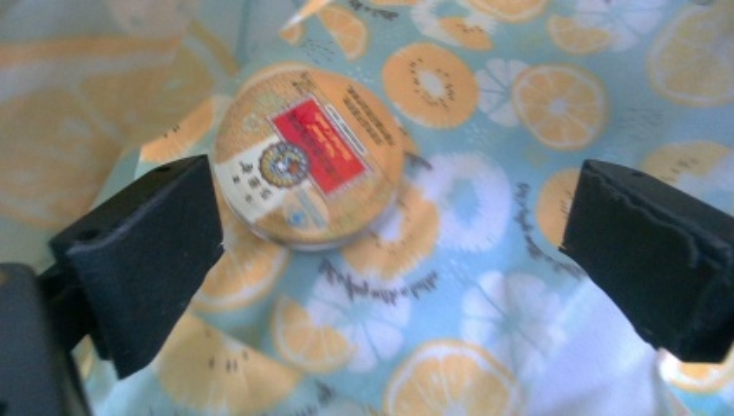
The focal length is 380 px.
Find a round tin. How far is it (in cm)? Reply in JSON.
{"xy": [309, 143], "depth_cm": 14.0}
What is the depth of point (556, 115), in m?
0.19
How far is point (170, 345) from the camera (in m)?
0.13
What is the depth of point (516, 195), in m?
0.17
